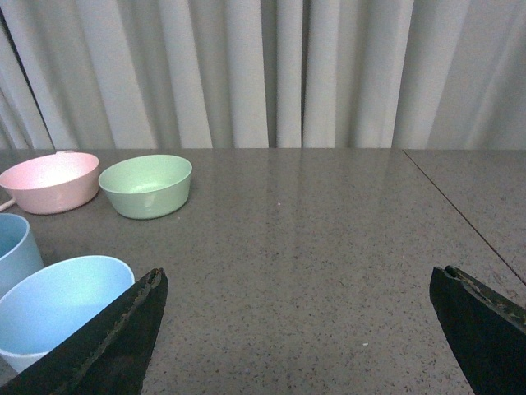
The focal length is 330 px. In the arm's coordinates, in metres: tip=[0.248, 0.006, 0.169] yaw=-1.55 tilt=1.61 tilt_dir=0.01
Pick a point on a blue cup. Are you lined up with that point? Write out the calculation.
Blue cup: pixel (20, 259)
Going straight down, the gripper lands: below the image
Error right in the image: about -0.188 m
Error up in the image: about 0.112 m
Image right, in the arm's axes = (cos(yaw), sin(yaw)) = (cos(-1.55), sin(-1.55)) = (0.021, -1.000)
Image up, in the arm's axes = (-sin(yaw), cos(yaw)) = (1.000, 0.021)
Move = error right * image right + error up * image up = -0.188 * (0.021, -1.000) + 0.112 * (1.000, 0.021) = (0.108, 0.190) m
New position = tip + move = (0.248, 0.006) + (0.108, 0.190) = (0.356, 0.196) m
Distance to move = sqrt(0.108^2 + 0.190^2) = 0.219 m
Lined up (within 0.02 m)? 0.219 >= 0.02, so no
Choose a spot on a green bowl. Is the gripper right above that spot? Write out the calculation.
Green bowl: pixel (126, 185)
Going straight down, the gripper lands: below the image
Error right in the image: about -0.206 m
Error up in the image: about 0.343 m
Image right, in the arm's axes = (cos(yaw), sin(yaw)) = (cos(-1.55), sin(-1.55)) = (0.021, -1.000)
Image up, in the arm's axes = (-sin(yaw), cos(yaw)) = (1.000, 0.021)
Move = error right * image right + error up * image up = -0.206 * (0.021, -1.000) + 0.343 * (1.000, 0.021) = (0.339, 0.213) m
New position = tip + move = (0.248, 0.006) + (0.339, 0.213) = (0.587, 0.219) m
Distance to move = sqrt(0.339^2 + 0.213^2) = 0.400 m
Lined up (within 0.02 m)? 0.400 >= 0.02, so no
